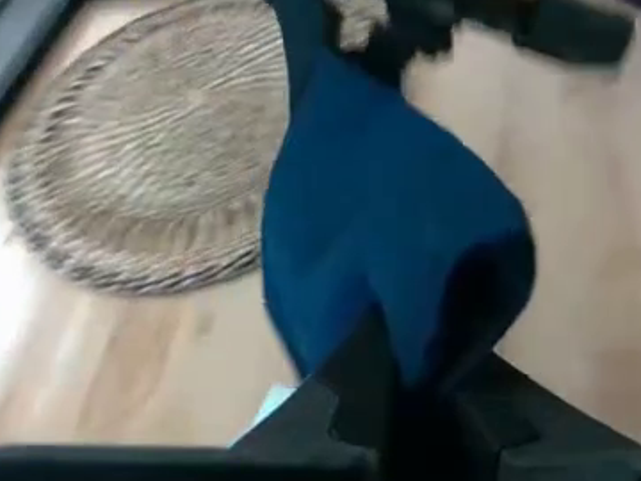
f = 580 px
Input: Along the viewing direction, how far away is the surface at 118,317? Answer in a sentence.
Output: The distance from the camera to the surface at 118,317 is 43.6 cm.
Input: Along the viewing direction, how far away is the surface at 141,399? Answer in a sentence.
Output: The distance from the camera to the surface at 141,399 is 39.3 cm.
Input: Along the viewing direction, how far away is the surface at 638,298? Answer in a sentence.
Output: The distance from the camera to the surface at 638,298 is 35.6 cm.
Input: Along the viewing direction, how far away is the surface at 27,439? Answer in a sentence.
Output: The distance from the camera to the surface at 27,439 is 39.6 cm.
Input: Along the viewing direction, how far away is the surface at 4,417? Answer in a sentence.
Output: The distance from the camera to the surface at 4,417 is 40.9 cm.
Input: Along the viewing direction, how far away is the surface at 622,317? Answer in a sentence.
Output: The distance from the camera to the surface at 622,317 is 35.1 cm.
